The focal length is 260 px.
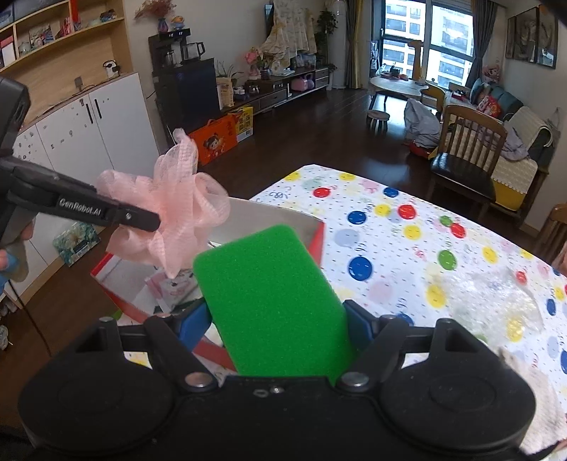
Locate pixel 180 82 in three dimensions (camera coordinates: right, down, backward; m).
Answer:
(-0.770, -1.269, -1.721)

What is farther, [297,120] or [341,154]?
[297,120]

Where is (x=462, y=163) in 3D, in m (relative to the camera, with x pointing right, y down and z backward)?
(1.184, -0.508, -1.337)

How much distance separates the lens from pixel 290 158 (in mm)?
2224

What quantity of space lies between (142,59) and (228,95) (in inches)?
37.05

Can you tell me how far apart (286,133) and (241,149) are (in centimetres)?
56.7

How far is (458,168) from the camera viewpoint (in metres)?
1.294

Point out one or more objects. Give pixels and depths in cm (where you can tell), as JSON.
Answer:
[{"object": "beige cloth", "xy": [544, 407]}, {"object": "red box", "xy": [315, 241], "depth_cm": 33.9}, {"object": "green sponge", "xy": [273, 305], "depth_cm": 13.4}, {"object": "dotted tablecloth", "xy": [397, 248], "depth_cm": 46.2}]

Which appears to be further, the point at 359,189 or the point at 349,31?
the point at 349,31

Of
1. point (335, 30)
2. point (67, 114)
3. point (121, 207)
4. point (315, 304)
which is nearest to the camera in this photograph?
point (315, 304)

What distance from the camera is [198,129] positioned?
205.1cm

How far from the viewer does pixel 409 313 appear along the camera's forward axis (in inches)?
14.45

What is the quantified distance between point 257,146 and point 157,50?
1340mm

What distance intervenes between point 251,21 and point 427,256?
3.286 metres

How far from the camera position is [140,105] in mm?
1526

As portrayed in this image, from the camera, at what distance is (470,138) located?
1.299m

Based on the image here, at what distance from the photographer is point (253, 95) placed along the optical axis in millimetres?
2604

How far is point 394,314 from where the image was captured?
1.214 ft
